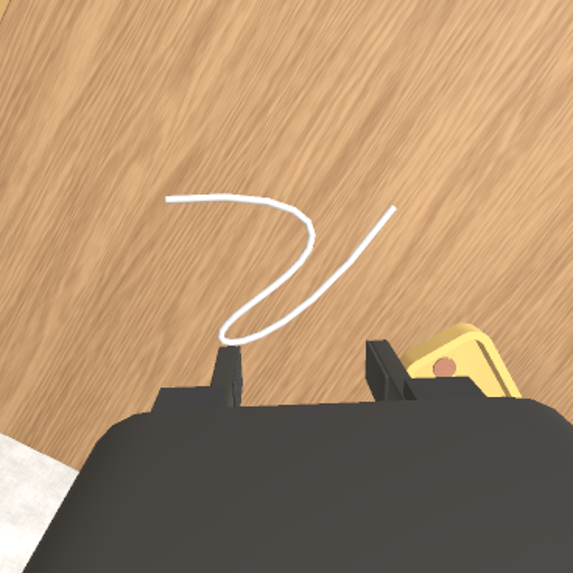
- If the end effector should aim straight at the coin, what in-plane move is needed? [cm] A rough figure will do.
= 15 to the right / 13 down
- Relative move from jaws to the spot at pixel [338, 182]? [cm] A rough figure will do.
= 5 to the right / 4 up / 25 forward
- How far must the arm move sideways so the gripper is aligned with the spot at pixel [148, 287]? [cm] A rough figure will do.
= 12 to the left
- how far do the fingers have to go forward to get to the coin
[cm] A rough figure will do. Digits only.
= 24
